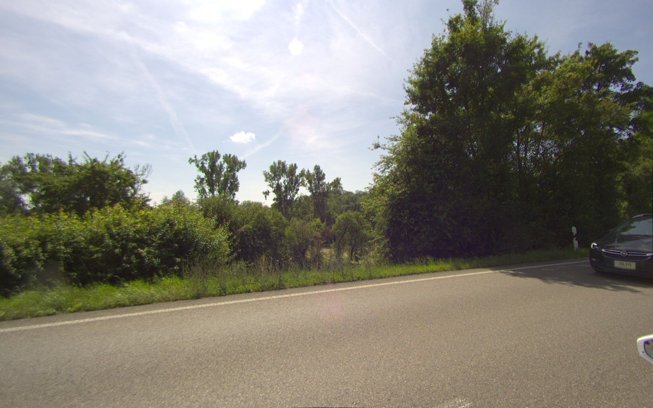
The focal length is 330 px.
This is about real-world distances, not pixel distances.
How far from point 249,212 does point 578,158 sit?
2359 centimetres

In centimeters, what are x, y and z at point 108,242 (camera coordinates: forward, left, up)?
(667, 438, -70)

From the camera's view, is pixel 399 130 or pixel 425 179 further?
pixel 399 130

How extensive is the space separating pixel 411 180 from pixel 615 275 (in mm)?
5868

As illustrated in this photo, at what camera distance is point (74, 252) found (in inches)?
261

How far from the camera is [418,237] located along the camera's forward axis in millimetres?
11151

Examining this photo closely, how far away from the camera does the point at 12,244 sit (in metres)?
6.38

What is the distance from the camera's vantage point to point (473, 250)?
11752mm

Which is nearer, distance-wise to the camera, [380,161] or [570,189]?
[380,161]

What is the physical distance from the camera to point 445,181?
11.7 metres

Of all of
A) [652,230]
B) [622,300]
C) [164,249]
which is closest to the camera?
[622,300]

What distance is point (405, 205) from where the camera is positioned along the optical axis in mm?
11372

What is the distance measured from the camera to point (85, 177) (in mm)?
22086

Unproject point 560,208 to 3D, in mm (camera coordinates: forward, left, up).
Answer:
(15374, -10621, -93)

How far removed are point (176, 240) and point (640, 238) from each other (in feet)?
35.9

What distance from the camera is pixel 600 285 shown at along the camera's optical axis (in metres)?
6.66

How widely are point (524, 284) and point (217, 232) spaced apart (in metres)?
6.87

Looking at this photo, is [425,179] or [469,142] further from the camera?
[469,142]

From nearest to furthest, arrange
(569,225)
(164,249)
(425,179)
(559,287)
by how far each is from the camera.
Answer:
(559,287)
(164,249)
(425,179)
(569,225)

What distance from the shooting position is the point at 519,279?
717 centimetres

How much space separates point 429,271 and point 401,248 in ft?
11.5

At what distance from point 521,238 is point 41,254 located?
14435 millimetres

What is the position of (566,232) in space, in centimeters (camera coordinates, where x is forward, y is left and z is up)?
(1464, -1037, -107)
